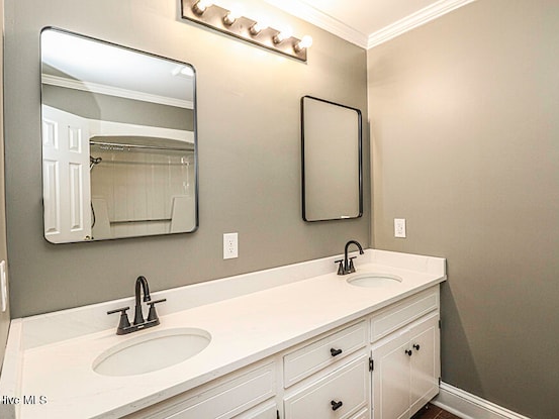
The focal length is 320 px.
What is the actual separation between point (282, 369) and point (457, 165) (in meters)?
1.55

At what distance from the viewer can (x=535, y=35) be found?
1619 mm

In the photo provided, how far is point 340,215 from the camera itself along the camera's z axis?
2.17 m

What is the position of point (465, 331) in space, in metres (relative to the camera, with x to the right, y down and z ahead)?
(1.11, 0.73, 1.92)

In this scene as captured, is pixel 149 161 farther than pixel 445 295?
No

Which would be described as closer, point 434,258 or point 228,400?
point 228,400

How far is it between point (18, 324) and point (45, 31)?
3.39 ft

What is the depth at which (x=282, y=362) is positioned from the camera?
1.15 m

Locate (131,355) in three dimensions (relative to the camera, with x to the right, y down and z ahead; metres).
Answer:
(-0.54, 0.54, 1.18)

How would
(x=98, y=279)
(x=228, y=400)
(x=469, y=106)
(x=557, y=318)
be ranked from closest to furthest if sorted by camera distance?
1. (x=228, y=400)
2. (x=98, y=279)
3. (x=557, y=318)
4. (x=469, y=106)

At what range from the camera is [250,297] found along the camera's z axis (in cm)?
163

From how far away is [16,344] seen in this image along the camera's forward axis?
3.12ft

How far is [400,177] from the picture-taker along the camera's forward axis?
2203mm

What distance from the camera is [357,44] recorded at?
2292 mm

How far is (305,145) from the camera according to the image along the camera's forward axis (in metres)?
1.98

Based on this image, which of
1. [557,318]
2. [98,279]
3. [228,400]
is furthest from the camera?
[557,318]

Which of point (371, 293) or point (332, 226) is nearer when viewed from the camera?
point (371, 293)

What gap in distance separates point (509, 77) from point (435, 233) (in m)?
0.95

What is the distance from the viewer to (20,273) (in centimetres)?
112

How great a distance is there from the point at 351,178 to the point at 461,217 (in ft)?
2.39

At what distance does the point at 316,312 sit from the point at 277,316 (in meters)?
0.17

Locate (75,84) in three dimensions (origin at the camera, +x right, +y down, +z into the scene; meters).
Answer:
(-0.78, -0.48, 1.22)

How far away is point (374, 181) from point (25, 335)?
2.12m
